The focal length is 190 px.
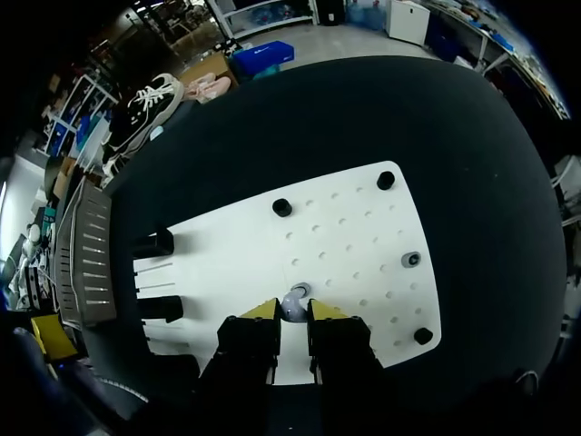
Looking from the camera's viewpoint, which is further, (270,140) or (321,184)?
(270,140)

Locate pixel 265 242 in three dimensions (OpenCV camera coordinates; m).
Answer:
(-0.022, 0.011, 0.143)

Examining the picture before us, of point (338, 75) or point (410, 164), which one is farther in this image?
point (338, 75)

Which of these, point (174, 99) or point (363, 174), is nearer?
point (363, 174)

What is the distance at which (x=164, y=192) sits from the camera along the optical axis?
7.50 inches

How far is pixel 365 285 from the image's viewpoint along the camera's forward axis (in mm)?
123

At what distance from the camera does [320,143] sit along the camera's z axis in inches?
6.30

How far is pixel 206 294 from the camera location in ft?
0.47

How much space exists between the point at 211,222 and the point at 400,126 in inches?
7.92

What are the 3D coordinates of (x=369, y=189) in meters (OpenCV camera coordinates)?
(0.057, -0.029, 0.136)

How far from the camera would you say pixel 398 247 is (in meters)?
0.12

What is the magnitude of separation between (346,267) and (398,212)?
58 millimetres

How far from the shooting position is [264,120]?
0.18 meters

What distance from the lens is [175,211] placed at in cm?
17.9

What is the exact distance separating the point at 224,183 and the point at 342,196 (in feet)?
0.36

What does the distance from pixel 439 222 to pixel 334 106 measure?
0.495ft

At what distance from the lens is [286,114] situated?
0.18m
